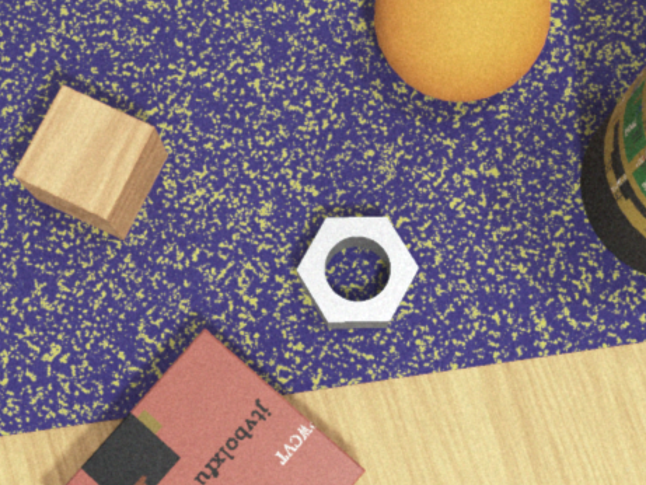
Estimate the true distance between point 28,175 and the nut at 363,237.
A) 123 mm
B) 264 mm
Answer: A
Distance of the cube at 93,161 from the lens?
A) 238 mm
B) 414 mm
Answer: B
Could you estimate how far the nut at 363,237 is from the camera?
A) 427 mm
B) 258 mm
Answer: A
